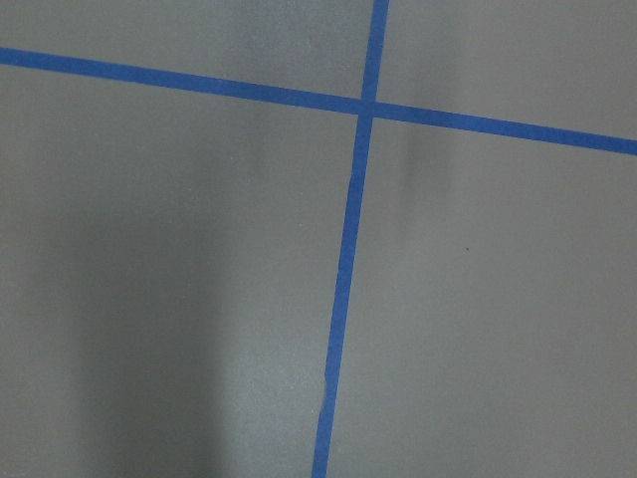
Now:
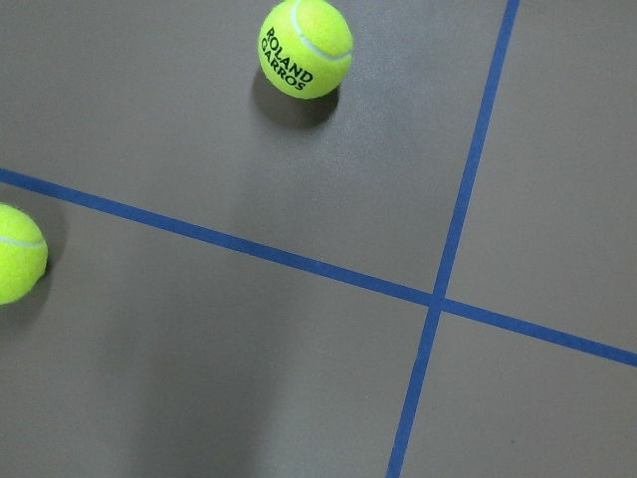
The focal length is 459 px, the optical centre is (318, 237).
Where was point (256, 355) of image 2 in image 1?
[167, 197]
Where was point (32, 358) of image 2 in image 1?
out of view
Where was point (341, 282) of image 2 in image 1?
[252, 99]
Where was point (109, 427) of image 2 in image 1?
[18, 300]
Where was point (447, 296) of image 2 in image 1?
[378, 99]
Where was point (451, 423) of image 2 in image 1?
[398, 240]
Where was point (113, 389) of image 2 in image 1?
[12, 259]
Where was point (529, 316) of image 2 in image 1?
[474, 109]
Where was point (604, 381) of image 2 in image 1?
[564, 171]
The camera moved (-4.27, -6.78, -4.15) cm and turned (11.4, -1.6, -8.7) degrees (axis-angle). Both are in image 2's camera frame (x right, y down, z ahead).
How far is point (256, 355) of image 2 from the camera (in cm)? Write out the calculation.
In image 1: (167, 197)
Lens distortion: small
With the camera's turn undone = (167, 197) rotated by (-11.4, 1.6, 8.7) degrees = (182, 267)
Shift in y = 267 - 355 = -88 px
Pixels from centre = 267 - 237 = 30 px
Depth = (focal length * move down - pixels from centre * move ahead) / shift = (459 * (-6.78) - 30 * (-4.15)) / (-88) = (-3112.02 - (-124.5)) / (-88) = -2987.52 / (-88) = 33.9 cm
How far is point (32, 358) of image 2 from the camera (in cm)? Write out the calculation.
In image 1: out of view, so can't triangulate
Depth by eye ~ 33.1 cm
